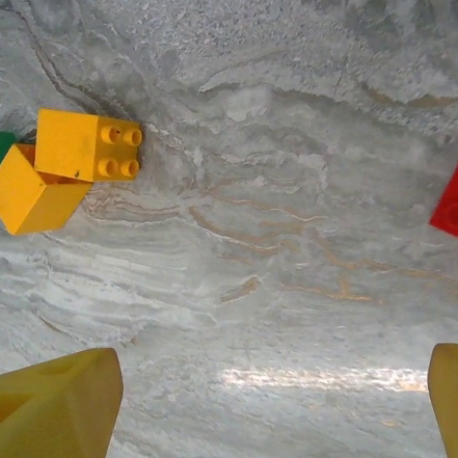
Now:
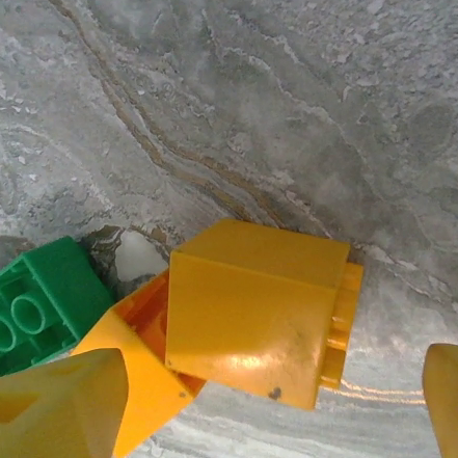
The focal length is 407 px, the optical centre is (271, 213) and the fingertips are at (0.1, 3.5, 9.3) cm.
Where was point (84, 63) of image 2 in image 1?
[28, 42]
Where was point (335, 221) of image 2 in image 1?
[133, 112]
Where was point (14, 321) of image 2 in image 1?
out of view
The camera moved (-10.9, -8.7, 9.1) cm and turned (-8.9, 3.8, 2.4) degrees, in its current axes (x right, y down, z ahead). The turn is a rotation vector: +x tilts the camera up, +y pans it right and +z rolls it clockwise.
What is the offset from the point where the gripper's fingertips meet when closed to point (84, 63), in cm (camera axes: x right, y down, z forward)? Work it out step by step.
Same point in image 1: (28, 42)
Lens distortion: small
Without the rotation = (28, 42) rotated by (8.9, -3.8, -2.4) degrees = (-42, -36)
Disparity in x = -42 - 84 = -126 px
Pixels from centre = -42 - 271 = -313 px
Depth = (focal length * move right - pixels from centre * move ahead) / disparity = (407 * (-10.9) - (-313) * 9.1) / (-126) = (-4436.3 - (-2848.3)) / (-126) = -1588 / (-126) = 12.6 cm
Right of the camera = (x - centre x) * depth / focal length = (84 - 271) * 12.6 / 407 = -5.8 cm
Down from the camera = (y - centre y) * depth / focal length = (63 - 213) * 12.6 / 407 = -4.6 cm
Offset = (right, down, depth) - fingertips = (-5.8, -4.6, 12.6) - (0.1, 3.5, 9.3) = (-5.9, -8.1, 3.3) cm
Between the fingers? no
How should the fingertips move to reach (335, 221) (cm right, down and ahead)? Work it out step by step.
Same point in image 1: (133, 112)
Lens distortion: small
Without the rotation = (133, 112) rotated by (8.9, -3.8, -2.4) degrees = (88, 45)
Disparity in x = 88 - 335 = -247 px
Pixels from centre = 88 - 271 = -183 px
Depth = (focal length * move right - pixels from centre * move ahead) / disparity = (407 * (-10.9) - (-183) * 9.1) / (-247) = (-4436.3 - (-1665.3)) / (-247) = -2771 / (-247) = 11.2 cm
Right of the camera = (x - centre x) * depth / focal length = (335 - 271) * 11.2 / 407 = 1.8 cm
Down from the camera = (y - centre y) * depth / focal length = (221 - 213) * 11.2 / 407 = 0.2 cm
Offset = (right, down, depth) - fingertips = (1.8, 0.2, 11.2) - (0.1, 3.5, 9.3) = (1.7, -3.3, 1.9) cm
Between the fingers? no
